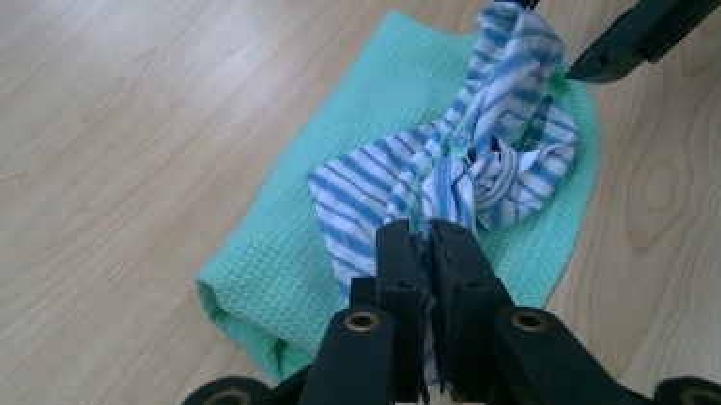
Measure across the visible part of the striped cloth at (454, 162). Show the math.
Actual size ≈ 12.8 cm
Edges: (335, 277), (560, 62)
Size in pixels = sqrt((560 - 335)^2 + (277 - 62)^2) = 311 px
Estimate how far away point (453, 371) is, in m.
0.08
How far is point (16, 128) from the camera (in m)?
0.23
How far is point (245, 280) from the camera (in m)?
0.15
